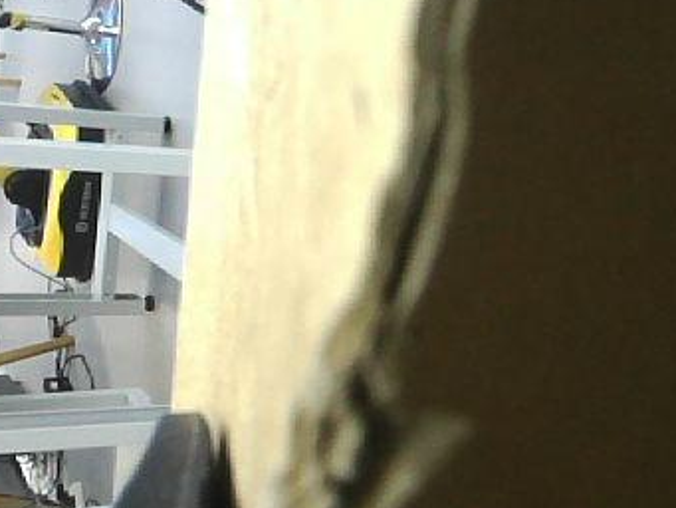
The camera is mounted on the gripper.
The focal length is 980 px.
Depth reading at the point at (246, 439)? Roughly is fine. Write numbers in words.
Answer:
ten centimetres
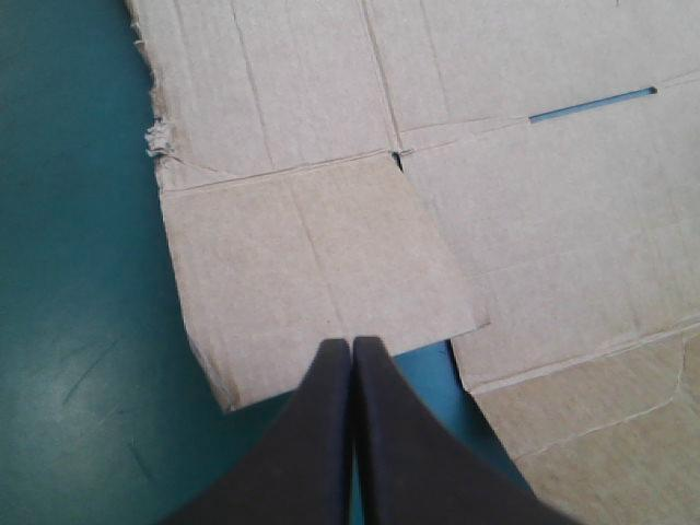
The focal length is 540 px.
Depth reading at the point at (347, 276)? Roughly is fine. Write numbers in words.
Answer:
twenty centimetres
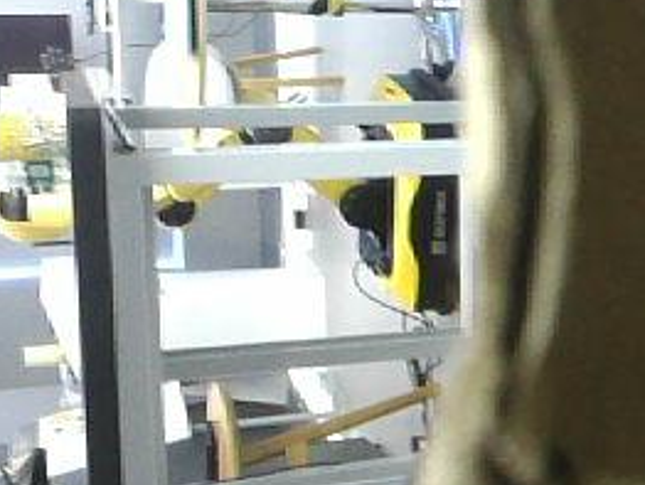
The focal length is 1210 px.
Depth reading at the point at (94, 262)? Roughly is fine. Write numbers in words.
Answer:
two hundred three centimetres
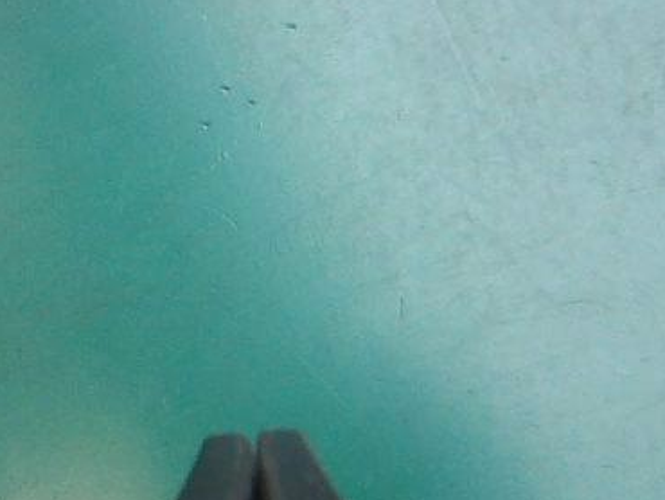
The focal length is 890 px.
Depth reading at the point at (0, 20)? Roughly is fine. Write numbers in words.
Answer:
thirty centimetres
